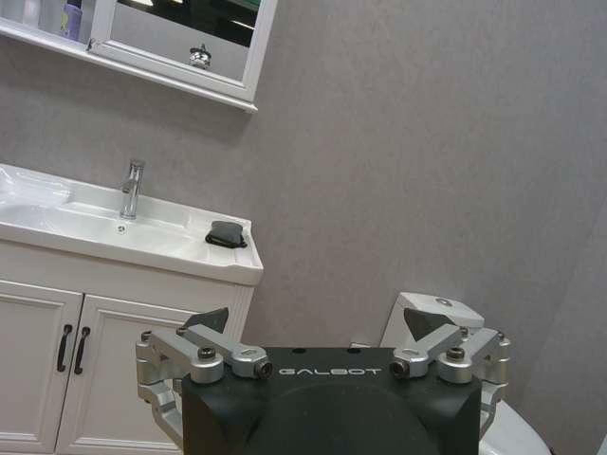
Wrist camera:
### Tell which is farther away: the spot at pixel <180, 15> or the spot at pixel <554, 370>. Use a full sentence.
Between the spot at pixel <180, 15> and the spot at pixel <554, 370>, the greater distance from the camera belongs to the spot at pixel <554, 370>.

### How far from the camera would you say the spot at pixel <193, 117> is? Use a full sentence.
The z-distance from the camera to the spot at pixel <193, 117> is 120cm.

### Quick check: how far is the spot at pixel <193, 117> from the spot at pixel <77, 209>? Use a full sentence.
A string stretched from the spot at pixel <193, 117> to the spot at pixel <77, 209> would measure 46cm.

